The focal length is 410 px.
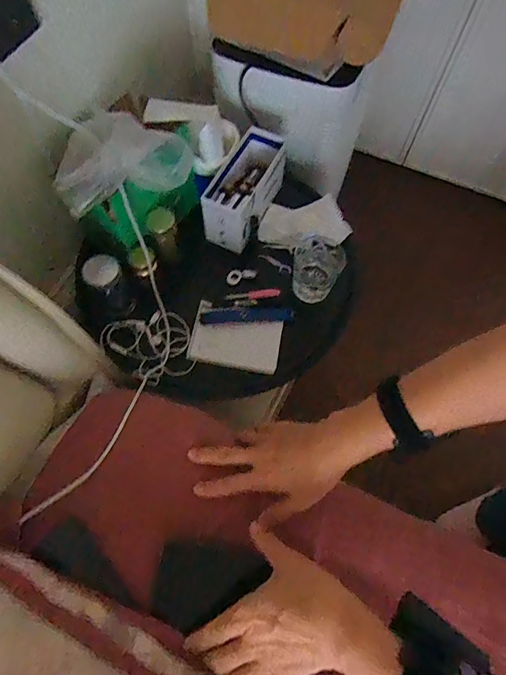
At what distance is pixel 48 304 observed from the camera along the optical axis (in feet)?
1.558

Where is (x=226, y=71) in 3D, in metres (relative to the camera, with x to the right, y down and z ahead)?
(-0.050, -0.506, 0.788)

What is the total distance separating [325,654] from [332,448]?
6.46 inches

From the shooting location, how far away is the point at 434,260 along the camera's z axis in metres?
1.783

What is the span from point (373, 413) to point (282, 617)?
0.619ft

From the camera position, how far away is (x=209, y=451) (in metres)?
0.477

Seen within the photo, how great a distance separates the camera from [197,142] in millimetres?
710

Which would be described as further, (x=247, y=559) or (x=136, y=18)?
(x=136, y=18)

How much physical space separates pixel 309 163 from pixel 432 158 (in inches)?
26.05

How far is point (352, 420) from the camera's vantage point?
40.2 cm

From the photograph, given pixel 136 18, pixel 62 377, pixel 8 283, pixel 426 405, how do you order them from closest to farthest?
pixel 426 405 < pixel 8 283 < pixel 62 377 < pixel 136 18

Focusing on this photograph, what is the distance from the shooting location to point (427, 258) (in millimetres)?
1803

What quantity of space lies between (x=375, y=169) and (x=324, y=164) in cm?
71.0

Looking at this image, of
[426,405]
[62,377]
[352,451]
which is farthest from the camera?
[62,377]

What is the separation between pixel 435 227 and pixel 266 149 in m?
1.158

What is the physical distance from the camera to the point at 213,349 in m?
0.704

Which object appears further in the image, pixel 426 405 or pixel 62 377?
pixel 62 377

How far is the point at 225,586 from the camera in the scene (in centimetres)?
42.2

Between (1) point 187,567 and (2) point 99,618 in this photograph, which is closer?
(2) point 99,618

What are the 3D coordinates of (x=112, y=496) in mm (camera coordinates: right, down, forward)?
(-155, 175, 456)

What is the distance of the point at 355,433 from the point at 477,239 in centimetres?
153.0

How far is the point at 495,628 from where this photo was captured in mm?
418

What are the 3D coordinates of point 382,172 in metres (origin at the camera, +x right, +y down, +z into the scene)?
(0.475, -0.602, 1.512)
